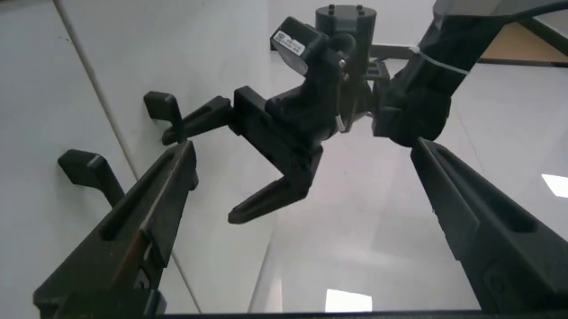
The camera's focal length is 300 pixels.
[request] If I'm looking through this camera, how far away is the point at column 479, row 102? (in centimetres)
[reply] 145.3 cm
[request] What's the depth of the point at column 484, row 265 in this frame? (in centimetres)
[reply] 8.3 cm
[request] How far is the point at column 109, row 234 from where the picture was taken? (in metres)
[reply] 0.079 m
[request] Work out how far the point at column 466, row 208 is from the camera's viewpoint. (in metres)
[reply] 0.090 m
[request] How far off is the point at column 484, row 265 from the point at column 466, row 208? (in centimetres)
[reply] 1.7 cm
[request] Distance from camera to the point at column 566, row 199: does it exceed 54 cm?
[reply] yep
